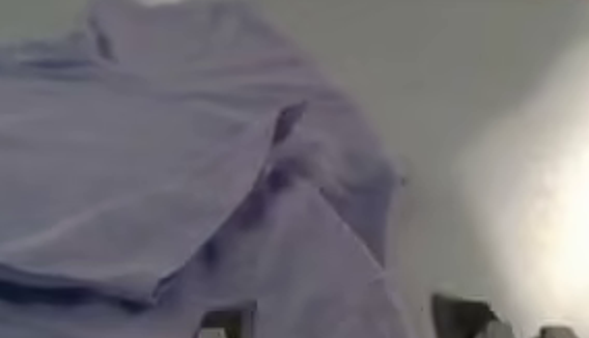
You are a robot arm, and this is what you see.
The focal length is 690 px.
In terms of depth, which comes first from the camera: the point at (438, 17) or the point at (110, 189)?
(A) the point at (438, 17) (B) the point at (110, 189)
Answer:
(B)
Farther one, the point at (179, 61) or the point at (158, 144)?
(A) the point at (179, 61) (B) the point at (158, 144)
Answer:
(A)
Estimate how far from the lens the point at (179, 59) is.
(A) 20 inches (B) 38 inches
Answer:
(A)
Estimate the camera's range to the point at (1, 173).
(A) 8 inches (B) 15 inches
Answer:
(B)
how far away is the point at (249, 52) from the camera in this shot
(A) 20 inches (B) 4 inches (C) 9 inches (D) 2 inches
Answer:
(A)
